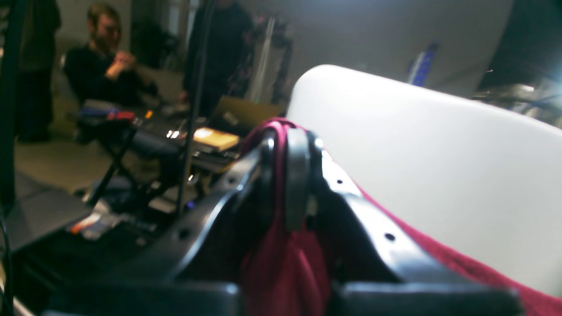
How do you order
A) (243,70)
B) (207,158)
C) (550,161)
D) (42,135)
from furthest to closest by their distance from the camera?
(42,135) > (243,70) > (207,158) > (550,161)

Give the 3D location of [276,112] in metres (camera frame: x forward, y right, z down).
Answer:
(1.042, -0.041, -0.211)

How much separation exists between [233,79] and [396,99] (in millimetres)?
1202

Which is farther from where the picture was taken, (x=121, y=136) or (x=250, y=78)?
(x=250, y=78)

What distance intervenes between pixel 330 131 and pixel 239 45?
1.16 metres

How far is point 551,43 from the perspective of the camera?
2225 mm

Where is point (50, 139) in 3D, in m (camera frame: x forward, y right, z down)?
(2.253, -2.255, -0.204)

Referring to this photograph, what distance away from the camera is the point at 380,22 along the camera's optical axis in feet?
7.20

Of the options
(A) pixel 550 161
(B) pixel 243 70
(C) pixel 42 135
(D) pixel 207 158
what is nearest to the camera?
(A) pixel 550 161

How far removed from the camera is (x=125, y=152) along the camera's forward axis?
3.723 ft

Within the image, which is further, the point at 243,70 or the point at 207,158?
the point at 243,70

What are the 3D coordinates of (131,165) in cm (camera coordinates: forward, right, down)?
(118.7, -77.1, 2.3)

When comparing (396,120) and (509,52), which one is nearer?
(396,120)

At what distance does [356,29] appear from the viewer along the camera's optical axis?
2226mm

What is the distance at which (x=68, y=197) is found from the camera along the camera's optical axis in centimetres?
47.2

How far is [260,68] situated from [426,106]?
1160 millimetres

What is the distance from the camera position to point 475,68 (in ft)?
7.37

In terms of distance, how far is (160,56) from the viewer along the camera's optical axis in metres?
3.30

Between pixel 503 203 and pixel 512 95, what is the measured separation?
2.74m

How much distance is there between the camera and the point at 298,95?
1.632 feet

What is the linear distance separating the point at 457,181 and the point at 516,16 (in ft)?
9.41

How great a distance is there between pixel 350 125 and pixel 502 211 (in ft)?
1.15

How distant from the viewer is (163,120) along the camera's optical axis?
1055mm
